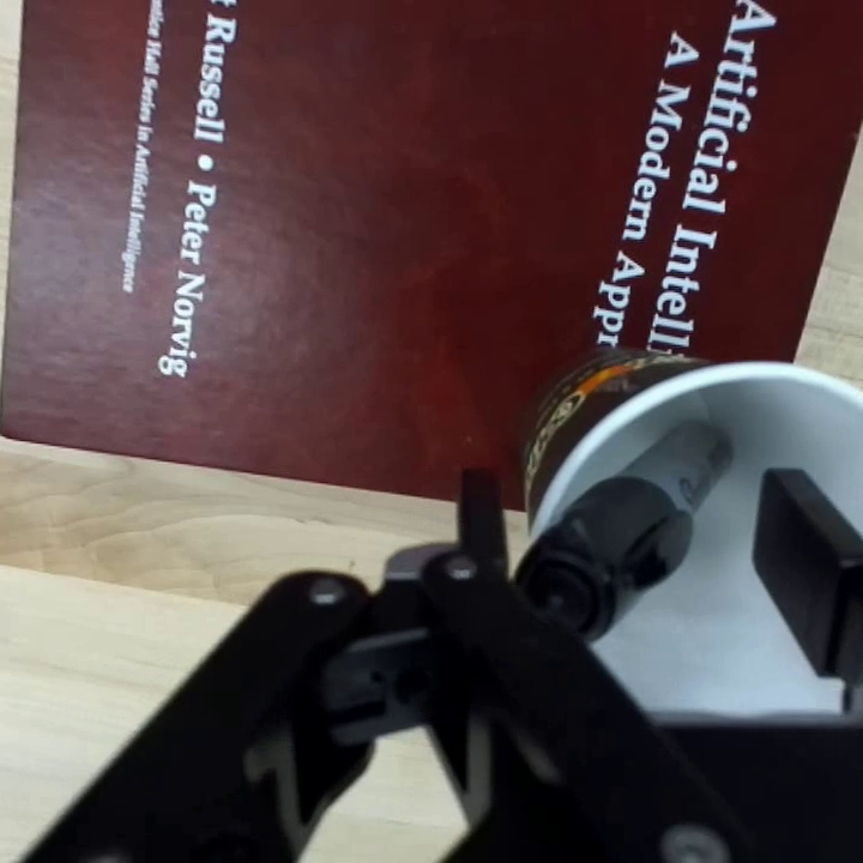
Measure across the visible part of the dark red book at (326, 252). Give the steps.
True size ~ 24.2 cm
Endpoints: (11, 252), (822, 252)
Size in pixels = 822 - 11 = 811 px
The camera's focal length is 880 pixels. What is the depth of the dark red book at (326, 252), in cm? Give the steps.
Depth = focal length * true size / size in pixels = 880 * 24.2 / 811 = 26.3 cm
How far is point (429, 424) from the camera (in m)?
0.28
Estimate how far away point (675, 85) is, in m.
0.26
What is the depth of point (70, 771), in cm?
33.9
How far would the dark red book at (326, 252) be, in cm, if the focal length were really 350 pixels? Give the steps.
Depth = focal length * true size / size in pixels = 350 * 24.2 / 811 = 10.4 cm
